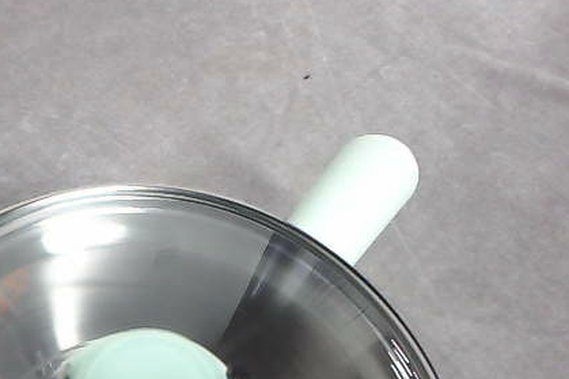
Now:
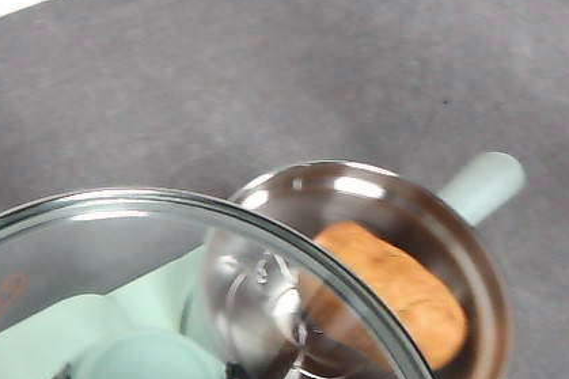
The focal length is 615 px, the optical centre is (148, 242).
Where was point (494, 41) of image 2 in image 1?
out of view
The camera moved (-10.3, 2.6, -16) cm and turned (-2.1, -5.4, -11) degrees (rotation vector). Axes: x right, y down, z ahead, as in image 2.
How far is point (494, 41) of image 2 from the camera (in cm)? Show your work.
Match in image 1: out of view, so can't triangulate
Estimated depth: about 60.9 cm
